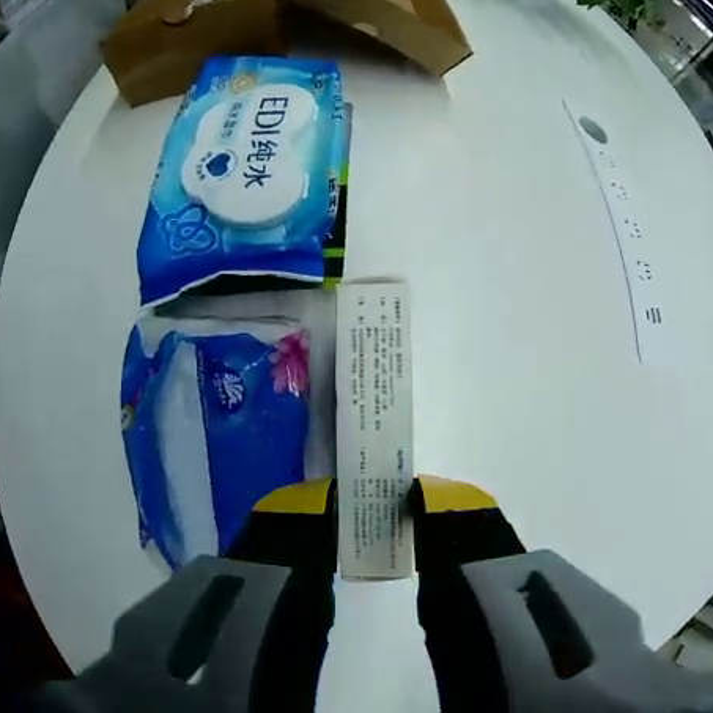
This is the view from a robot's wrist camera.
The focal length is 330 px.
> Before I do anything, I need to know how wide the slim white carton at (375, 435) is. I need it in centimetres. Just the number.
2.8
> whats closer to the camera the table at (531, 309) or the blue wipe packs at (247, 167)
blue wipe packs
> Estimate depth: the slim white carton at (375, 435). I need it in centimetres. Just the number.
11.5
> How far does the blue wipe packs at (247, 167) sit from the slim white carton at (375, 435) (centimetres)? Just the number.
14.7
